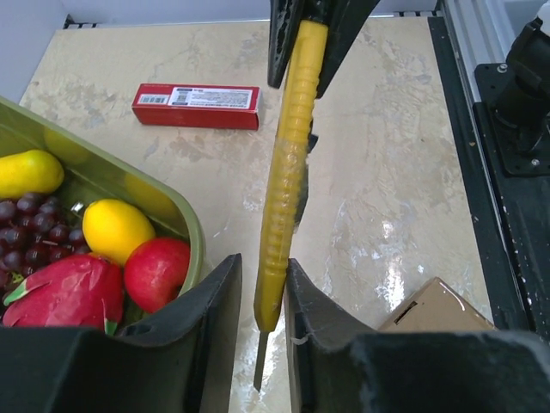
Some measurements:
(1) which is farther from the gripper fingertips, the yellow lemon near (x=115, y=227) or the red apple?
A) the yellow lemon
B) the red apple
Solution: A) the yellow lemon
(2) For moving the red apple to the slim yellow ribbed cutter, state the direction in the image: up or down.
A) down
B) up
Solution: B) up
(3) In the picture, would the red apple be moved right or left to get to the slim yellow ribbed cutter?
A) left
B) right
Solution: B) right
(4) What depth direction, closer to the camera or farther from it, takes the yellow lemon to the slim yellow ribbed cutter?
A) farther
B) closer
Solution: B) closer
